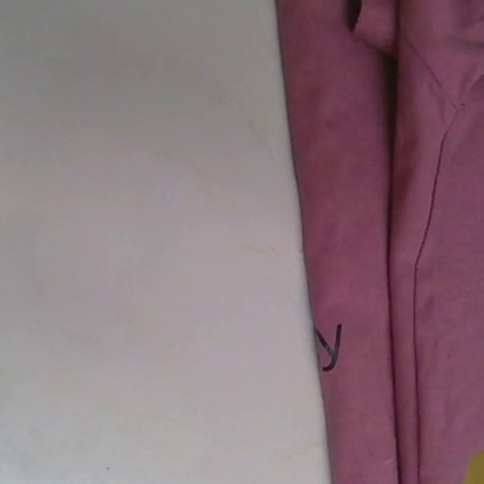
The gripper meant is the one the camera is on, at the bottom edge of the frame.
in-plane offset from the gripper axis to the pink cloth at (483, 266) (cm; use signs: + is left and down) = [-14.5, 3.7]
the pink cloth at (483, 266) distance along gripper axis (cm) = 17.3
